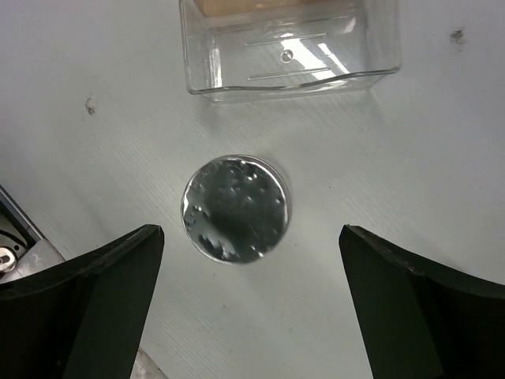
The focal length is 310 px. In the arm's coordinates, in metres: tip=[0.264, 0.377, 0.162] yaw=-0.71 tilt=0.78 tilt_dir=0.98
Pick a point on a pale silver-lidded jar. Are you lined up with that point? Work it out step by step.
Pale silver-lidded jar: pixel (234, 208)
Where the gripper would land if lowered vertically: (252, 227)
Gap right in the image: about -0.009 m
Gap up in the image: about 0.011 m
Image right, in the arm's axes = (cos(yaw), sin(yaw)) = (cos(-0.71), sin(-0.71)) = (0.758, -0.652)
Image up, in the arm's axes = (-sin(yaw), cos(yaw)) = (0.652, 0.758)
Move = gap right * image right + gap up * image up = -0.009 * (0.758, -0.652) + 0.011 * (0.652, 0.758) = (0.000, 0.014) m
Goal = tip + move = (0.264, 0.377) + (0.000, 0.014) = (0.264, 0.391) m
Distance to move = sqrt(0.000^2 + 0.014^2) = 0.014 m
Lined up (within 0.02 m)? 0.014 < 0.02, so yes
